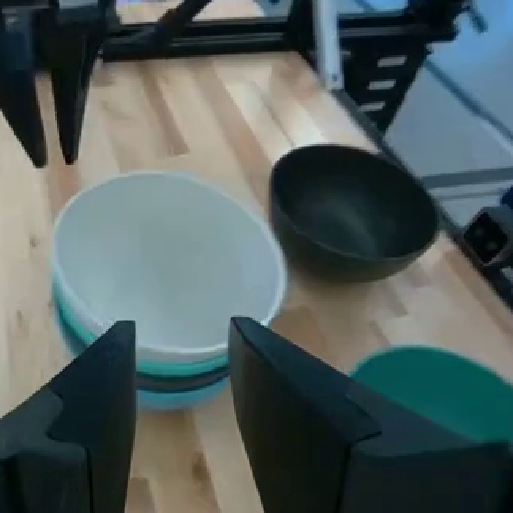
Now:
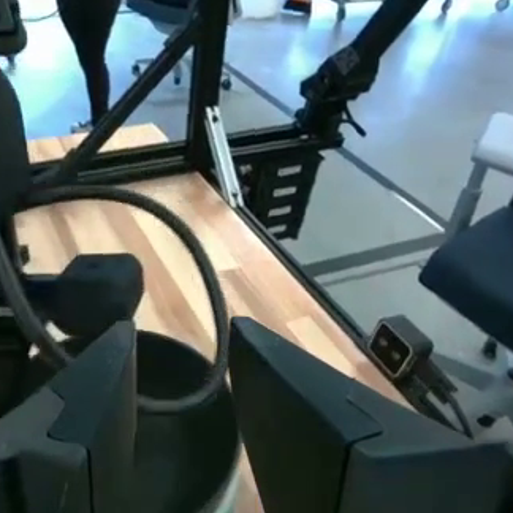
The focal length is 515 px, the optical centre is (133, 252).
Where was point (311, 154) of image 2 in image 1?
[418, 46]
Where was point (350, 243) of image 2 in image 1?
[424, 165]
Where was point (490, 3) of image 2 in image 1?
out of view
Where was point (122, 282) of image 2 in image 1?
moved
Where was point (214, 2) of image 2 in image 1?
out of view
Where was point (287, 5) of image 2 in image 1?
out of view
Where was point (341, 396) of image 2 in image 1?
on the gripper
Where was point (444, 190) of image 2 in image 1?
out of view
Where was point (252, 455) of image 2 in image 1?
on the gripper
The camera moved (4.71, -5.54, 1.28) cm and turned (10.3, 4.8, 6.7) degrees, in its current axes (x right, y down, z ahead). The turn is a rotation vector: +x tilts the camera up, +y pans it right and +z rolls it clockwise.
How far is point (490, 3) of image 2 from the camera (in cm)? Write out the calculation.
Same point in image 1: out of view, so can't triangulate
Depth by eye ≈ 520.8 cm
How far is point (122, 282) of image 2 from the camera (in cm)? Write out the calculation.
Same point in image 1: it moved, so can't triangulate
Depth by eye ≈ 25.9 cm
